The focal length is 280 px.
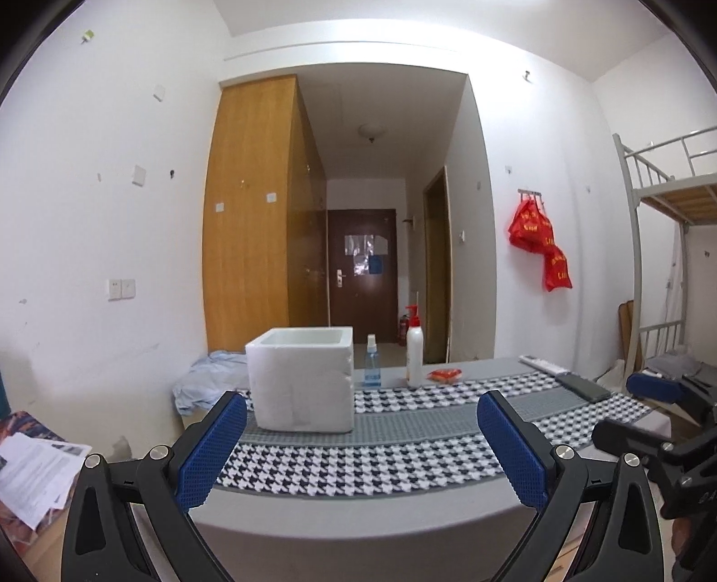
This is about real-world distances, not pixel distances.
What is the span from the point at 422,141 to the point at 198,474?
3.33 meters

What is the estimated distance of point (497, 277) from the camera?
1.56 meters

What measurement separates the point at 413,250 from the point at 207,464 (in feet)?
12.58

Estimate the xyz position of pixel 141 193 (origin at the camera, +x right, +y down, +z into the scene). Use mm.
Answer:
(-1022, -484, 966)

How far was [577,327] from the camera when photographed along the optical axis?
1.58 metres

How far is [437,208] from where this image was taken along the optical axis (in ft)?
9.86

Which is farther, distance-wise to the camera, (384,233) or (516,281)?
(384,233)

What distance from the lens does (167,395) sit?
1125mm

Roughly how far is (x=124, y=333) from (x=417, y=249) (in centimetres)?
330.5

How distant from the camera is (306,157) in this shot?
226.8 cm

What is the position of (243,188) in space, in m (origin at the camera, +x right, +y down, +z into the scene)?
(-0.738, -0.670, 1.610)

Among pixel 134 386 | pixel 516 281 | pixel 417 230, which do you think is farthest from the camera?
pixel 417 230

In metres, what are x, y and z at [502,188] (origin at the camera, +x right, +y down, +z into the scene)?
(0.914, -0.671, 1.534)

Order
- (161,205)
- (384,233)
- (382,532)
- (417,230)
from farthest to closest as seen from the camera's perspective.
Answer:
(384,233)
(417,230)
(161,205)
(382,532)

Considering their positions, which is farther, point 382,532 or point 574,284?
point 574,284

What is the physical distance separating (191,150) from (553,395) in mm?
2058

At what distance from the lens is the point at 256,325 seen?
1.65 meters

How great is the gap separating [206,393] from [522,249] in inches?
77.89

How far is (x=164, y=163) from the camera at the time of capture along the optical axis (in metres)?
1.12

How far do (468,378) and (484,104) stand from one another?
6.152 feet

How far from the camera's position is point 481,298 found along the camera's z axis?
1.79 m

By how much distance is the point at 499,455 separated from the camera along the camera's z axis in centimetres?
8.1
